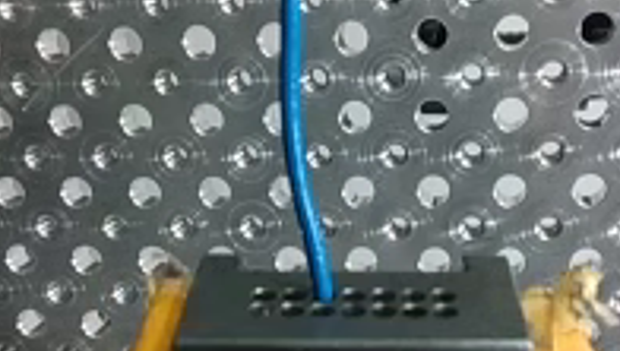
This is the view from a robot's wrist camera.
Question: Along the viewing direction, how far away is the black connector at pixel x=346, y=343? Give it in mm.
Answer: 117 mm

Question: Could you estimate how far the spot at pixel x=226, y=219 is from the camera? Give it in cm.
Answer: 26.4 cm

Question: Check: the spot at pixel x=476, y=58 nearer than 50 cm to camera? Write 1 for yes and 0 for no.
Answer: 1

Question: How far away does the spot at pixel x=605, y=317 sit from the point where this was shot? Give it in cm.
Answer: 25.0 cm

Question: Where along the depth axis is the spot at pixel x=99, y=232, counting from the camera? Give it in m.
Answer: 0.273 m

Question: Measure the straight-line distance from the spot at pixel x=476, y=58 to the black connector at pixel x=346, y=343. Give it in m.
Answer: 0.139 m

